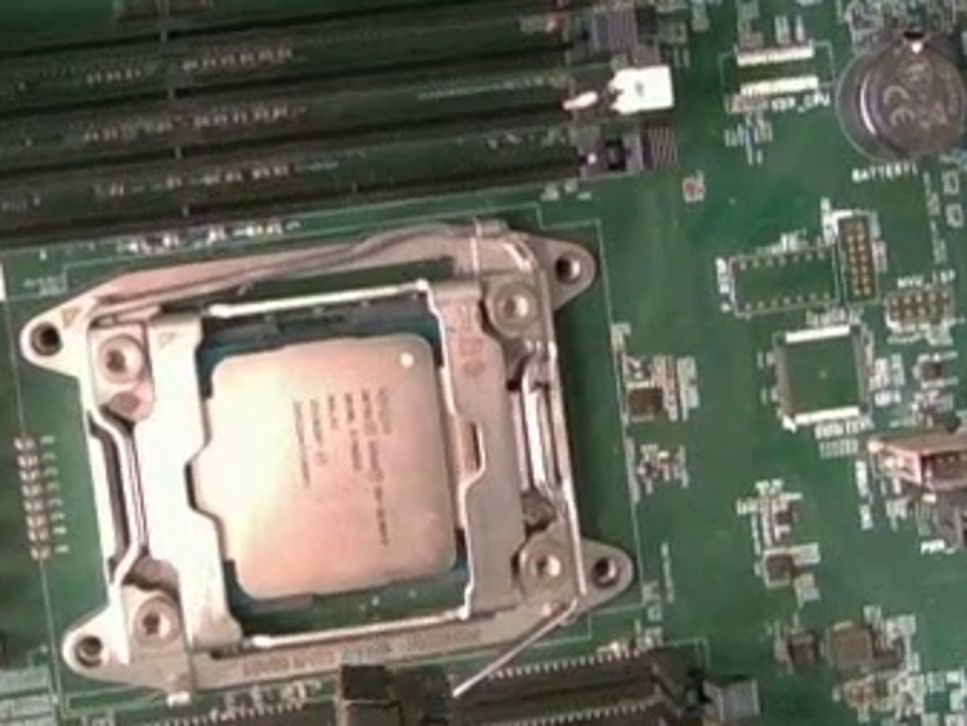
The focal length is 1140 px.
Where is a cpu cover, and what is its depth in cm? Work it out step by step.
Location: (153, 497)
Edge pixels: (97, 493), (567, 436)
Apparent size = √((567 − 97)² + (493 − 436)²) = 473 px
True size ≈ 8.3 cm
Depth = focal length × true size ÷ apparent size = 1140 × 8.3 ÷ 473 = 20.0 cm
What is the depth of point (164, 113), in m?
0.200
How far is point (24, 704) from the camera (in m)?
0.201
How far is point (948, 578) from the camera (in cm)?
21.2
